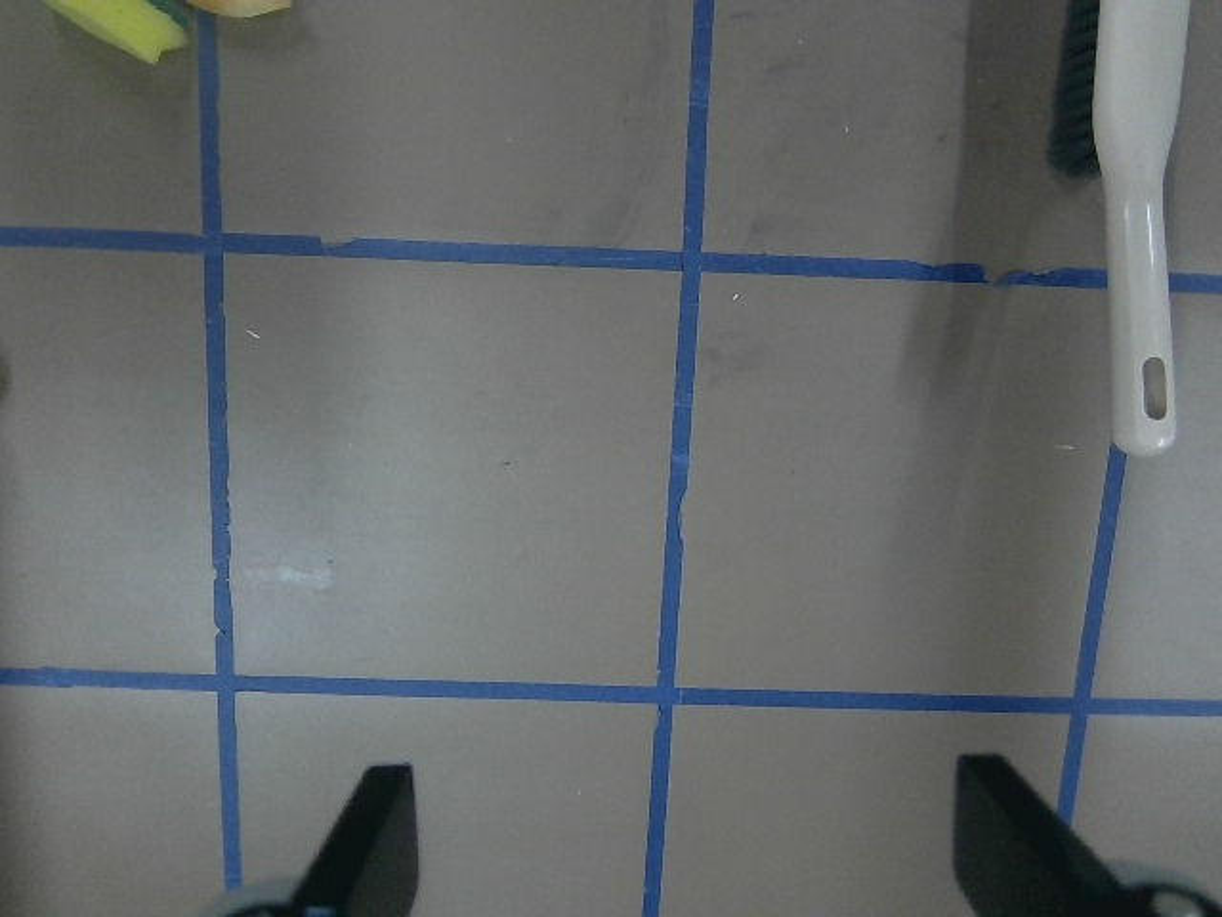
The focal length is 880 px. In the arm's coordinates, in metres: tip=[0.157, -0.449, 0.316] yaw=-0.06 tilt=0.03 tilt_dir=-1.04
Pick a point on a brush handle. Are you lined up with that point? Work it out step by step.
Brush handle: pixel (1142, 33)
Where the gripper would land: (630, 498)
Offset right in the picture ≈ 0.233 m
Offset up in the picture ≈ 0.215 m
Picture right, in the arm's axes = (cos(yaw), sin(yaw)) = (cos(-0.06), sin(-0.06)) = (0.998, -0.060)
Picture up, in the arm's axes = (-sin(yaw), cos(yaw)) = (0.060, 0.998)
Move = offset right · picture right + offset up · picture up = 0.233 · (0.998, -0.060) + 0.215 · (0.060, 0.998) = (0.245, 0.201) m
Goal = tip + move = (0.157, -0.449) + (0.245, 0.201) = (0.402, -0.248) m
Distance to move = √(0.245² + 0.201²) = 0.317 m
Lined up (within 0.02 m)? 0.317 ≥ 0.02, so no
